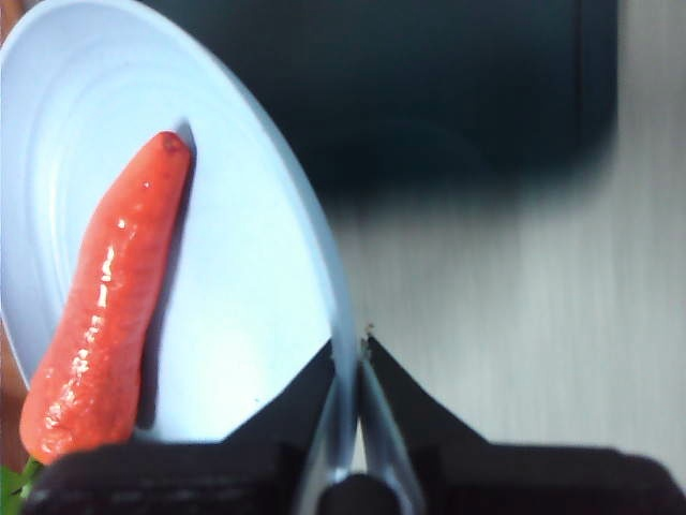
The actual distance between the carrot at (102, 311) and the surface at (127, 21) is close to 103 mm.
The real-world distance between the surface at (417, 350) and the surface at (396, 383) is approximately 134 mm.
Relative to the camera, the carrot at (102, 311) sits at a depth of 184 mm.
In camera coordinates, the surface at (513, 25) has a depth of 194 mm.
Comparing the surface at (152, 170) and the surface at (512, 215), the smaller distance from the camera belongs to the surface at (152, 170).
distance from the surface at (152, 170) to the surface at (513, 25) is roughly 150 mm
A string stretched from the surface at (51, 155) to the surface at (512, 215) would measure 194 mm.
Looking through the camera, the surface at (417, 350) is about 232 mm away.
